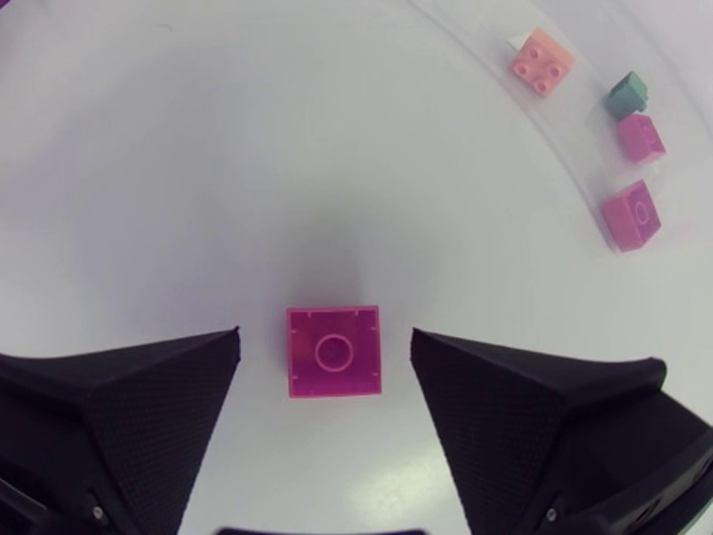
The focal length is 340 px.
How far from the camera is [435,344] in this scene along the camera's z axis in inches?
3.74

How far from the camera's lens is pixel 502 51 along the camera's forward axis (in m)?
0.18

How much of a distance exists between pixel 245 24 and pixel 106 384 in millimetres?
203

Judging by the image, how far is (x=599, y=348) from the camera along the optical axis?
15.1 centimetres

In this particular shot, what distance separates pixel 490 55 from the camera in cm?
17.5

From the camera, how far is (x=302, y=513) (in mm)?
120

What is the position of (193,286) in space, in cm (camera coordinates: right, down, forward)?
(-6.8, 0.8, 13.0)

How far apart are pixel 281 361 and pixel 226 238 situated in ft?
0.19

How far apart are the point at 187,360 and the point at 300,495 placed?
94mm

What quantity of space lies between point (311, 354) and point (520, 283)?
10.6cm

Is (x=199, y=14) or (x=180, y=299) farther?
(x=199, y=14)

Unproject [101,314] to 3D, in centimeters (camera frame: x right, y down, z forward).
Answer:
(-11.6, 2.3, 12.2)

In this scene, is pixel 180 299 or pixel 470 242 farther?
pixel 470 242

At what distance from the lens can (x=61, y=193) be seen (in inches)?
4.98

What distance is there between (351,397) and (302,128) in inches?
4.82

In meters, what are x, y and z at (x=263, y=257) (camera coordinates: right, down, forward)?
(-0.038, -0.004, 0.136)

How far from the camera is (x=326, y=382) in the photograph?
0.344 ft

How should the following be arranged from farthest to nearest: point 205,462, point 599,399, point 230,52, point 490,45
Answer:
1. point 490,45
2. point 230,52
3. point 205,462
4. point 599,399

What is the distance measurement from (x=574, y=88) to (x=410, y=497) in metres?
0.27

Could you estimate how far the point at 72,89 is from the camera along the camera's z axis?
0.446 feet

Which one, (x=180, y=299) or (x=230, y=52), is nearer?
(x=180, y=299)

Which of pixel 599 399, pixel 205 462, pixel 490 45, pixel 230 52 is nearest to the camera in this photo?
pixel 599 399

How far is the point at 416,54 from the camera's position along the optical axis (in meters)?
0.17
